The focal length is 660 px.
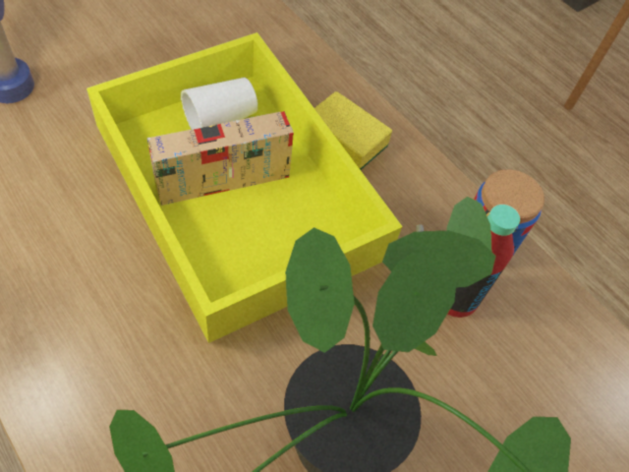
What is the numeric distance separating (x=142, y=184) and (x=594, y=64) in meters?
1.56

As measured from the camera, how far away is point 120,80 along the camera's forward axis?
0.89 m

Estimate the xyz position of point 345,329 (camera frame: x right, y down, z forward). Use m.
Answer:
(0.019, 0.057, 0.400)

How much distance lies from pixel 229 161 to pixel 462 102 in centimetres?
136.4

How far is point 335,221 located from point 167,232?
0.23 m

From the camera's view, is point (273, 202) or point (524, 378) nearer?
point (524, 378)

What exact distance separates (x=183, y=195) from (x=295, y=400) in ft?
1.16

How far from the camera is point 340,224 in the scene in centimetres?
87.9

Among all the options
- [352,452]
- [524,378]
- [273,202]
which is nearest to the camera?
[352,452]

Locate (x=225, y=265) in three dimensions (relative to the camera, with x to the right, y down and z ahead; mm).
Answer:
(-113, 37, 830)

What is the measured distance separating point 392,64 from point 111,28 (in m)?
1.22

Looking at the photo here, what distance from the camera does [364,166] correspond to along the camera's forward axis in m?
0.94

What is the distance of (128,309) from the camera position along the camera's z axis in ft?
2.58

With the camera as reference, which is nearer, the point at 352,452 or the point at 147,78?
the point at 352,452

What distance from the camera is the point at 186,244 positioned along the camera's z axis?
0.84m

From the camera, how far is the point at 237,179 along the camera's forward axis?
87.6 cm

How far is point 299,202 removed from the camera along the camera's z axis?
89.3cm

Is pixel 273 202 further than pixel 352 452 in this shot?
Yes

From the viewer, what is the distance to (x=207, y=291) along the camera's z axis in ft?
2.65

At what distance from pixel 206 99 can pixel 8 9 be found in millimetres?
435

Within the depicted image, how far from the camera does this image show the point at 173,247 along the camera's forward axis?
2.472 ft

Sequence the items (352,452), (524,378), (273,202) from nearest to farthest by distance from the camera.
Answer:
(352,452) < (524,378) < (273,202)

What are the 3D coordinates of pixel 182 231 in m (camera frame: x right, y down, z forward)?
(-0.173, -0.006, 0.850)
